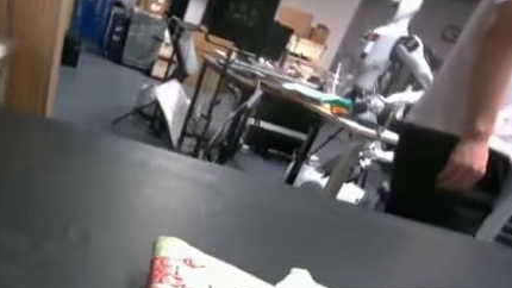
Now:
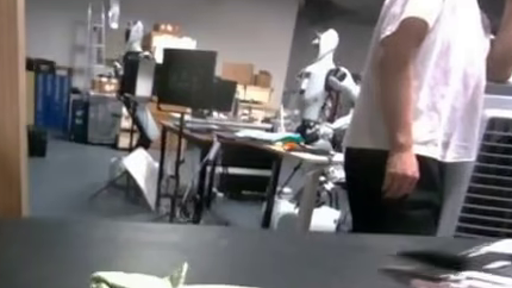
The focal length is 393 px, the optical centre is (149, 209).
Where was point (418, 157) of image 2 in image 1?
[490, 152]
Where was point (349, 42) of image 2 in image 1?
[426, 10]
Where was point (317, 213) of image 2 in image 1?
[344, 188]
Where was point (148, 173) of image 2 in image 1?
[177, 108]
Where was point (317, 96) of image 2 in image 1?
[378, 64]
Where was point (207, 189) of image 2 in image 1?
[235, 138]
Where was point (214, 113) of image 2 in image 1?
[261, 59]
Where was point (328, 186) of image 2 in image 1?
[363, 162]
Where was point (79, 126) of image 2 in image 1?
[115, 43]
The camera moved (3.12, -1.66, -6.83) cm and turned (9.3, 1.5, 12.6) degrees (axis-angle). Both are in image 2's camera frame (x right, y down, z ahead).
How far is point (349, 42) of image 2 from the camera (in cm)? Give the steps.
Match in image 1: (426, 10)
Lens distortion: small
Without the rotation = (426, 10) rotated by (-9.3, -1.5, -12.6) degrees = (353, 38)
Parallax in x = 353 - 349 = 4 px, too small to triangulate
Depth ≈ 666.4 cm
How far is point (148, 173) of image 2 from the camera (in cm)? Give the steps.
Match in image 1: (177, 108)
Lens distortion: small
Without the rotation = (177, 108) rotated by (-9.3, -1.5, -12.6) degrees = (151, 171)
Parallax in x = 151 - 148 = 3 px, too small to triangulate
Depth ≈ 352.8 cm
